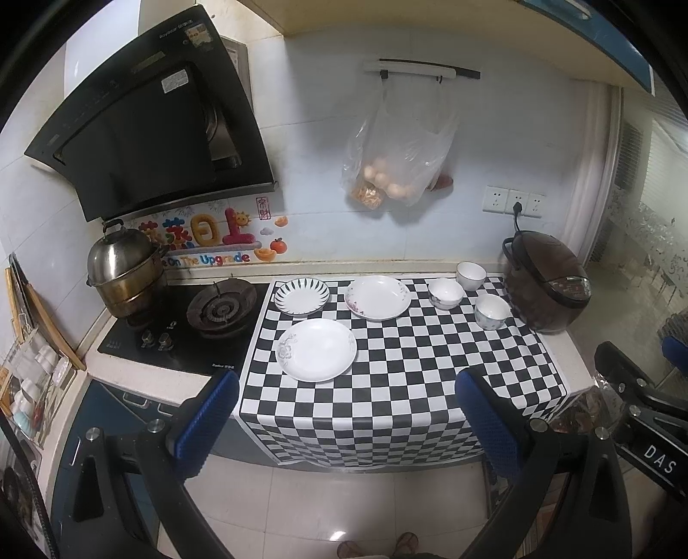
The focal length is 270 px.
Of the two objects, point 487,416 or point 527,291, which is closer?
point 487,416

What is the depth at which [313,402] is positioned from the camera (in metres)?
0.559

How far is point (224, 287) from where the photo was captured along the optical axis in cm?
85.2

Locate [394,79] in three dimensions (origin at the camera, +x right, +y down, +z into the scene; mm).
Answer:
(136, -561, 521)

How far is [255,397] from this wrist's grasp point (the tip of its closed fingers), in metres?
0.532

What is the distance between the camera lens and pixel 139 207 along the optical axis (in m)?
0.706

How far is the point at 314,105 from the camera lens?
59.5 centimetres

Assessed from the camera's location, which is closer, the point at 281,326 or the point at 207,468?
the point at 281,326

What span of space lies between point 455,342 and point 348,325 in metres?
0.305

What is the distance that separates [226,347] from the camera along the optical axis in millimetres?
680

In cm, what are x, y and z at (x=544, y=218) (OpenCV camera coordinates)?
(75.2, -27.2, 74.8)

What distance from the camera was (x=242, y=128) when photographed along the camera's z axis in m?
0.519

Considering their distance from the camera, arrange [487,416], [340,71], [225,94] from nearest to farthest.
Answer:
[487,416], [225,94], [340,71]

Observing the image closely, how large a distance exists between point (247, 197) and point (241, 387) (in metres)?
0.586

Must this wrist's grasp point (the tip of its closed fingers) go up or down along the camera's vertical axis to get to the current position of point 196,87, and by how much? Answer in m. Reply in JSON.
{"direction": "up", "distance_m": 0.471}

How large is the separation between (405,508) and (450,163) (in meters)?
1.370

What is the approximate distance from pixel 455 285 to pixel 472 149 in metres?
0.432

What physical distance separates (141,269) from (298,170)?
59.0cm

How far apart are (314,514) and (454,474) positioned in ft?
2.234

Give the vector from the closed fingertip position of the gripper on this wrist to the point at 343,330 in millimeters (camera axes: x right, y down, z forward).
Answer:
(0, 72, 578)

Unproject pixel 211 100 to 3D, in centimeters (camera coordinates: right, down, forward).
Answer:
(-31.0, -44.7, 43.8)

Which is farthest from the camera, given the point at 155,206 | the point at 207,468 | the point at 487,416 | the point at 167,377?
the point at 207,468

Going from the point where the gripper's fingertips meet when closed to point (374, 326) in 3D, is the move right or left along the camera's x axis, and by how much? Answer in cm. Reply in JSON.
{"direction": "right", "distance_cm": 8.7}

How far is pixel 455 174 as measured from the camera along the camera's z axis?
0.700 m

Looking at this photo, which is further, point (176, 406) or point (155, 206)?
point (155, 206)

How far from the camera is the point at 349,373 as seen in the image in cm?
62.1

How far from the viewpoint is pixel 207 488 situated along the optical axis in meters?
0.910
